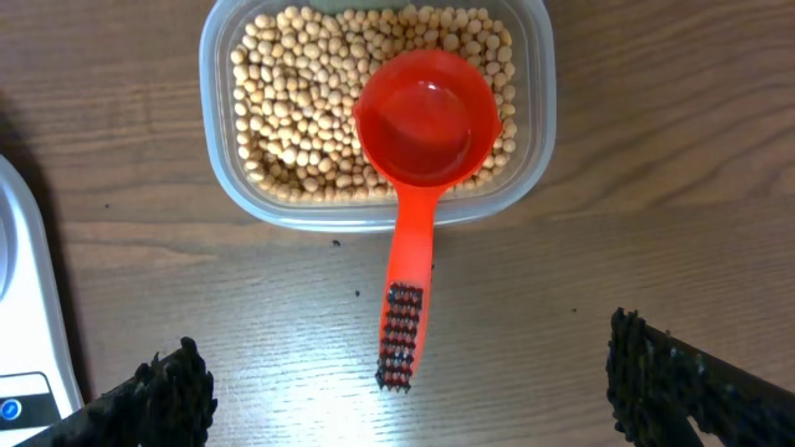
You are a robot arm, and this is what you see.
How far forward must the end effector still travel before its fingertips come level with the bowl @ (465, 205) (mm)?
111 millimetres
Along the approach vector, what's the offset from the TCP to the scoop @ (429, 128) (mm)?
123 millimetres
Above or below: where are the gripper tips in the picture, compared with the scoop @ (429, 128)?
below
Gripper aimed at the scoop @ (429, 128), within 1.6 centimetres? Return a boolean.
false
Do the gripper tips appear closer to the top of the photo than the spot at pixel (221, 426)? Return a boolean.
true
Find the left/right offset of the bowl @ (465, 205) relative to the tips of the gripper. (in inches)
1.3 inches to the right
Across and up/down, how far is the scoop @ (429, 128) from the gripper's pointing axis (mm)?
16 millimetres to the right / 31 millimetres up
